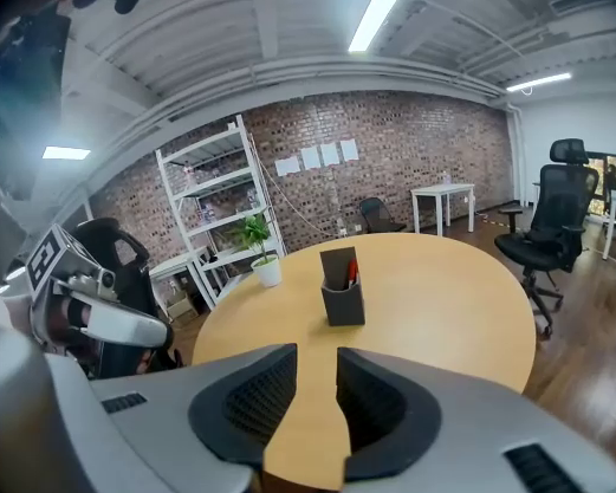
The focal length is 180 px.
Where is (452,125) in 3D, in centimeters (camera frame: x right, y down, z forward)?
(246.7, -218.3, 226.1)

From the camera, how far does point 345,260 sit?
38.9cm

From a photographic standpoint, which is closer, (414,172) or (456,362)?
(456,362)

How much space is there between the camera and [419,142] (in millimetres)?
2315

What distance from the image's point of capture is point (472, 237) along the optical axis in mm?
2013

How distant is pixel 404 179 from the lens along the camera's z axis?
244.8 centimetres

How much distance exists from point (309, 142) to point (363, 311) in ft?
7.839

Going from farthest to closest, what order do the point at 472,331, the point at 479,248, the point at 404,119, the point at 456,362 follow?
1. the point at 404,119
2. the point at 479,248
3. the point at 472,331
4. the point at 456,362

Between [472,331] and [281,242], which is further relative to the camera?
[281,242]

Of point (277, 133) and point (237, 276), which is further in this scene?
point (237, 276)

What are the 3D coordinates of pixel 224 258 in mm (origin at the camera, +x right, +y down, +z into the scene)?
(-953, 125, 1935)

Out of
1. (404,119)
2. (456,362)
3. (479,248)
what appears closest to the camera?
(456,362)

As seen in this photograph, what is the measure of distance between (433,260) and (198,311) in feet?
8.857

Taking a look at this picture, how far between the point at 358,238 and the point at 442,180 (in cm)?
277.0

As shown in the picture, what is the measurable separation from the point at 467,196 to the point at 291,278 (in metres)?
3.765

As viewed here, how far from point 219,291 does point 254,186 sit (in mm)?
1602

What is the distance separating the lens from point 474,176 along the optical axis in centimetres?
250.0

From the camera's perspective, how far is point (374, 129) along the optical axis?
7.294 ft

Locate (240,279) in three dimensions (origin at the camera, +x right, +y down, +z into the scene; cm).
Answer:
(-94.3, 45.2, 239.3)

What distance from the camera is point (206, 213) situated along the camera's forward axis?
1.805m

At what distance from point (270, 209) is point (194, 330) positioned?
5.793ft

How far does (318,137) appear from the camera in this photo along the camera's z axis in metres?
2.192

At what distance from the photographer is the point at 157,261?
94.41 inches
